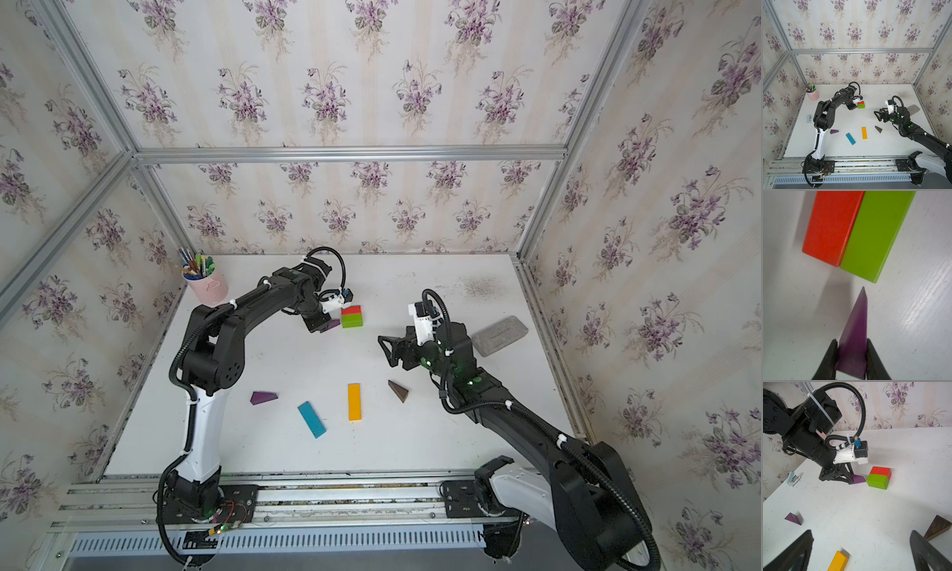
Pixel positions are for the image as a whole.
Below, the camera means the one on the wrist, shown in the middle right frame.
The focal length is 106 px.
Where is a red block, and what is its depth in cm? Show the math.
Position in the image: (831, 227)
Opposite edges: (811, 215), (851, 229)
Size in pixels = √((851 − 811)² + (229 − 215)²) = 42 px
True size ≈ 2.9 cm
Distance = focal length × true size / size in pixels = 106 × 2.9 / 42 = 7.3 cm
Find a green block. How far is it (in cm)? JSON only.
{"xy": [875, 235], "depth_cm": 7.0}
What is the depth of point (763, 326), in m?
0.130
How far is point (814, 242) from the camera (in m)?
0.075
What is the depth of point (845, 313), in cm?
11.6
